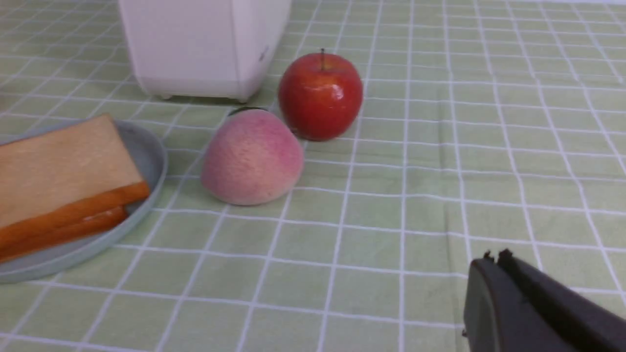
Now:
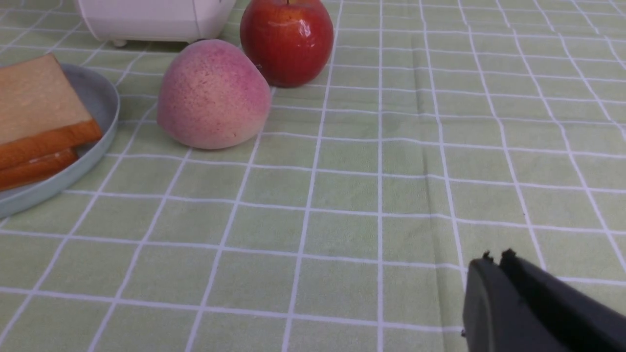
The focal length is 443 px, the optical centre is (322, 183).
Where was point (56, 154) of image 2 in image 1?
[108, 212]
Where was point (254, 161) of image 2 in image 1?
[285, 216]
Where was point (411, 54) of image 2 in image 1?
[436, 106]
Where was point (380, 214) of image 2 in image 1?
[402, 272]
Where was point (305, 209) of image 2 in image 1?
[331, 265]
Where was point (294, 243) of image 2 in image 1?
[320, 300]
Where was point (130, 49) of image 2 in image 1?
[176, 101]
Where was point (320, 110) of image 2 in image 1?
[348, 165]
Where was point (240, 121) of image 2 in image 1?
[273, 182]
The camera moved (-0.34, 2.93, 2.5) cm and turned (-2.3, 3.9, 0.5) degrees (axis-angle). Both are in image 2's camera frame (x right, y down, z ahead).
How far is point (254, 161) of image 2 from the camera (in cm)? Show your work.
Same point in image 1: (285, 216)
Lens distortion: small
Corrected for the turn = (285, 216) rotated by (2.3, -3.9, -0.5) degrees = (255, 199)
Shift in y = 199 - 161 = 38 px
Pixels from centre = 199 - 183 = 16 px
Depth = (focal length × move down - pixels from centre × move ahead) / shift = (443 × 2.93 - 16 × 2.5) / 38 = (1297.99 - 40) / 38 = 1257.99 / 38 = 33.1 cm
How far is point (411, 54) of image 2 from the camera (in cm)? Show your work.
Same point in image 1: (436, 106)
Lens distortion: small
Corrected for the turn = (436, 106) rotated by (2.3, -3.9, -0.5) degrees = (404, 88)
Shift in y = 88 - 54 = 34 px
Pixels from centre = 88 - 183 = -95 px
Depth = (focal length × move down - pixels from centre × move ahead) / shift = (443 × 2.93 - (-95) × 2.5) / 34 = (1297.99 - (-237.5)) / 34 = 1535.49 / 34 = 45.2 cm
